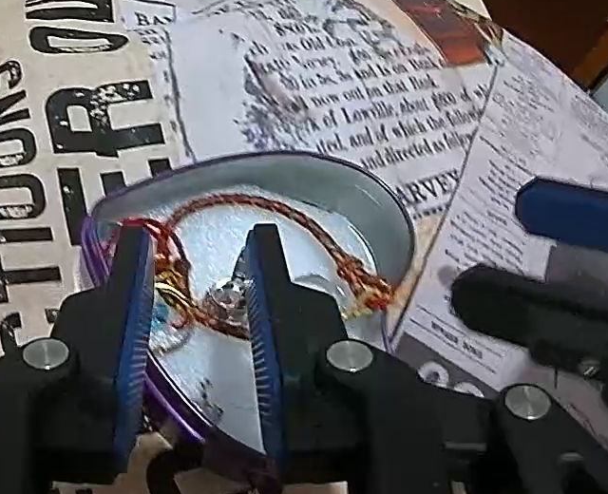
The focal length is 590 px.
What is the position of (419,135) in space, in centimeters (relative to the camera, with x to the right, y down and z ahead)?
(5.2, -4.8, 25.6)

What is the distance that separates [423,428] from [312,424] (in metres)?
0.015

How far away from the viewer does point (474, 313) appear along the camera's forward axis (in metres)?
0.136

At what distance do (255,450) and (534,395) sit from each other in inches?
3.25

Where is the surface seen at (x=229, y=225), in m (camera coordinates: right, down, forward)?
(-0.023, -0.006, 0.177)

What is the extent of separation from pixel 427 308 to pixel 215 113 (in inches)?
4.31

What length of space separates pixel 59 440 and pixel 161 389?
7.6cm

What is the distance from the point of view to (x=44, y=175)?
17.7 cm

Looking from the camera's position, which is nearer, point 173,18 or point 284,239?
point 284,239

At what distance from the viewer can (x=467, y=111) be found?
27.7 centimetres

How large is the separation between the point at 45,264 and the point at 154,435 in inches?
2.44

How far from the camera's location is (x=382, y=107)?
25.1cm

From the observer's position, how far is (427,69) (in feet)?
0.904

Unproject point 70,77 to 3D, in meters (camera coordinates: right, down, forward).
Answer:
(-0.085, -0.061, 0.196)

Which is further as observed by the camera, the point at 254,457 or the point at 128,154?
the point at 128,154

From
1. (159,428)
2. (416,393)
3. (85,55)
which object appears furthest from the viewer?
(85,55)

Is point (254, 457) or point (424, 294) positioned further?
point (424, 294)

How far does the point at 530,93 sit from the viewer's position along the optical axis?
0.986 ft

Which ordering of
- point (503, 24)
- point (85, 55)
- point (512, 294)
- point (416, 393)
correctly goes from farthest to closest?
point (503, 24)
point (85, 55)
point (512, 294)
point (416, 393)

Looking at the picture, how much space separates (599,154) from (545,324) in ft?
0.705

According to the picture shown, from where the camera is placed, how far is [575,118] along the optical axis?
310 millimetres

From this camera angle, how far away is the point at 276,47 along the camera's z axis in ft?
0.798

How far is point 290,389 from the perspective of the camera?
0.084 meters
